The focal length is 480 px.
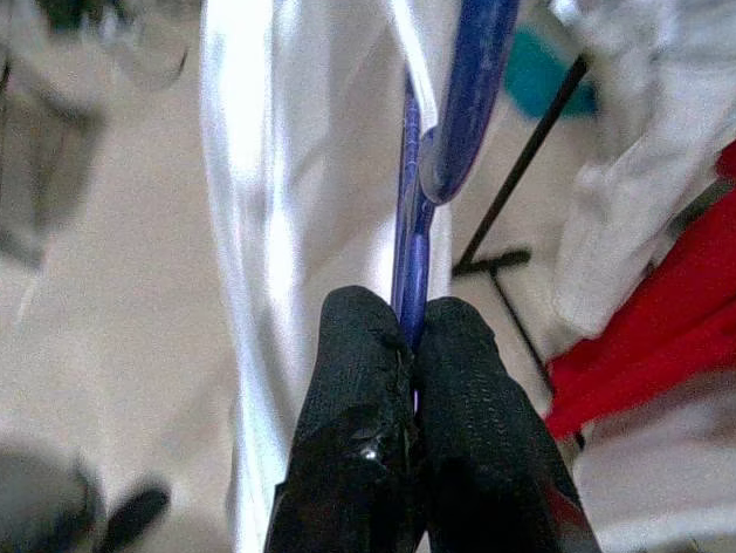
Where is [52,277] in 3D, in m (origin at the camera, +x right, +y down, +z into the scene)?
(-0.588, 0.001, 0.876)

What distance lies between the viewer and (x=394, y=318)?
0.082 metres

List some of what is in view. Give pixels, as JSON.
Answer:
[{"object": "blue hanger", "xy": [444, 150]}]

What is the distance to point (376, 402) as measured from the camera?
62 millimetres

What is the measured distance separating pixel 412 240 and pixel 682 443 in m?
0.632

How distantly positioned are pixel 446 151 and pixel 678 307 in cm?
57.8

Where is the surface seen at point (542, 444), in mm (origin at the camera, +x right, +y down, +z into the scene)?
(23, 22, 63)

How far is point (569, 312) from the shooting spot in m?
0.635

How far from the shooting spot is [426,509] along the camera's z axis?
0.206 feet

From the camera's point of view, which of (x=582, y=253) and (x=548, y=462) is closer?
(x=548, y=462)

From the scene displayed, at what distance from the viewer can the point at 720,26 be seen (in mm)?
378

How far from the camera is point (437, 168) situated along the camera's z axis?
0.065m

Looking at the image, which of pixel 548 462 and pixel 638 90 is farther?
pixel 638 90

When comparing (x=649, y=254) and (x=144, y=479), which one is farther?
(x=144, y=479)

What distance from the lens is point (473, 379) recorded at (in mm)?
69

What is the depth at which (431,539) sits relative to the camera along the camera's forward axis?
0.205 feet

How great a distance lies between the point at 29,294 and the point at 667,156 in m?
0.998

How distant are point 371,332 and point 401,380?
0.033 ft
